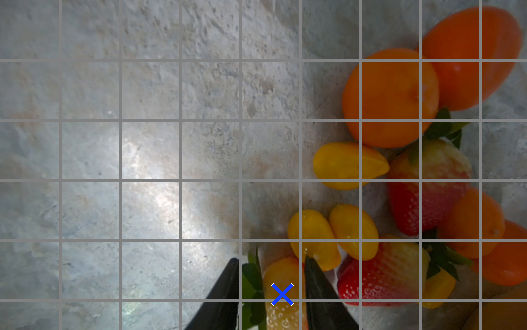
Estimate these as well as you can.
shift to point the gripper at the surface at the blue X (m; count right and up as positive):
[0.007, -0.016]
